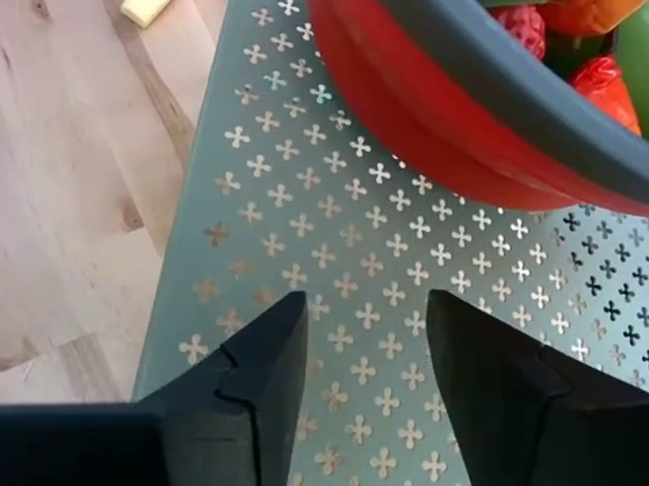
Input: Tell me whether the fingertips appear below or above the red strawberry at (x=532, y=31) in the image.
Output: below
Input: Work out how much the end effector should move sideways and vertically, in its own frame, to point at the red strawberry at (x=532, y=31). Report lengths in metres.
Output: right by 0.031, up by 0.064
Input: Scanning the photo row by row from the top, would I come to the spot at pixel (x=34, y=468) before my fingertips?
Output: no
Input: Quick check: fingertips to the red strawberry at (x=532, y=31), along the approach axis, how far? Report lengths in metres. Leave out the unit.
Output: 0.007
